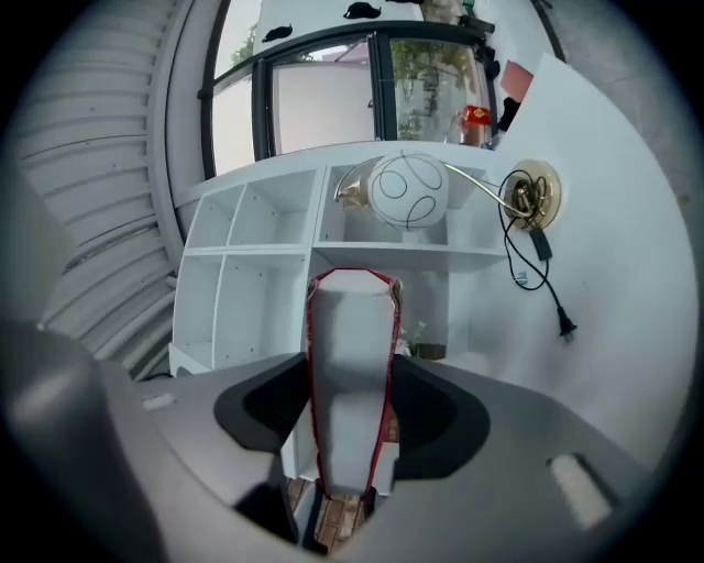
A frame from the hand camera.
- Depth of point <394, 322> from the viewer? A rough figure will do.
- around 85 millimetres
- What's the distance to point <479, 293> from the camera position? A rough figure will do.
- around 465 millimetres
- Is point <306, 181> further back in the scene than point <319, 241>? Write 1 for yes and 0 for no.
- 1
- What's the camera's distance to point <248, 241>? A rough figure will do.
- around 567 millimetres
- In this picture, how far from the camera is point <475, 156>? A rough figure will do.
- around 429 millimetres
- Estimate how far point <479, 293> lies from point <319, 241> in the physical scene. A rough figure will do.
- around 519 millimetres
